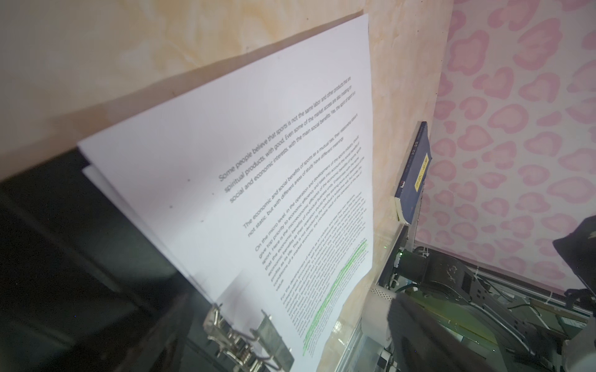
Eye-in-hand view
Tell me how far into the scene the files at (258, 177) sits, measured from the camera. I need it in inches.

Maybe 4.8 in.

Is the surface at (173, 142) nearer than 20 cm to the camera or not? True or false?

True.

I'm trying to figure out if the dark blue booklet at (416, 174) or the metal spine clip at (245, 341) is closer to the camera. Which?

The nearer one is the metal spine clip.

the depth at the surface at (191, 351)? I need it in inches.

I'd estimate 4.5 in.

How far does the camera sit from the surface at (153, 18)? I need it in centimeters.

Around 7.2 cm.

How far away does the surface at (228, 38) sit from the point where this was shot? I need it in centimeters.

It's 9.3 cm away.

